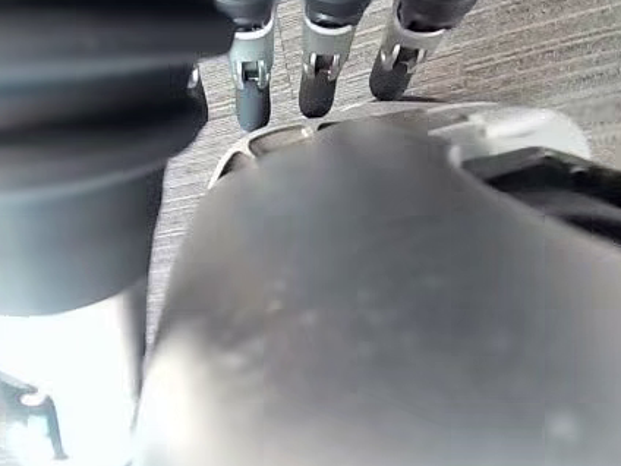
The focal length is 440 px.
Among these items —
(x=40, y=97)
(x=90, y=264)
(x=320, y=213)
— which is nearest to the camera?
(x=40, y=97)

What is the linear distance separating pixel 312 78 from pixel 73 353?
148 millimetres

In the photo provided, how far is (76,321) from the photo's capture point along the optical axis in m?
0.058

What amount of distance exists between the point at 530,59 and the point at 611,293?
62.8 centimetres

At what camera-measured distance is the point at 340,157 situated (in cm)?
11.2

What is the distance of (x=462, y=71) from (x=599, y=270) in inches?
24.26

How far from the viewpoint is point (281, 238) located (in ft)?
0.272

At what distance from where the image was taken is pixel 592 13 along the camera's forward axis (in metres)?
0.571

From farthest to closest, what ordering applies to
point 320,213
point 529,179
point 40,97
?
point 529,179
point 320,213
point 40,97

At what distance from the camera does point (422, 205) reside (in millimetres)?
92

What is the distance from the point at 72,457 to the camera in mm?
67

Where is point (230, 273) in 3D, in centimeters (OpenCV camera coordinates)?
(-1.4, 0.7, 7.6)

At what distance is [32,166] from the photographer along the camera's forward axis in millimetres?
43

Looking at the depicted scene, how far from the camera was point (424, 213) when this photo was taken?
3.50 inches

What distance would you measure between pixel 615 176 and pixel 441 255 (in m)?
0.091

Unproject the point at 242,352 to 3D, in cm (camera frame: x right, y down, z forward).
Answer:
(-1.0, 1.7, 6.3)

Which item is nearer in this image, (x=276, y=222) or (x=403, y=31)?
(x=276, y=222)

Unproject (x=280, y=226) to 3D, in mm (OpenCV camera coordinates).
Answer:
(-6, -1, 87)

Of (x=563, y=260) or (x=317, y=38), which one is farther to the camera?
(x=317, y=38)

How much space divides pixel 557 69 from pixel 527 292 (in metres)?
0.635

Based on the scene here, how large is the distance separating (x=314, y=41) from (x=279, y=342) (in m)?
0.119

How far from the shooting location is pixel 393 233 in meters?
0.084
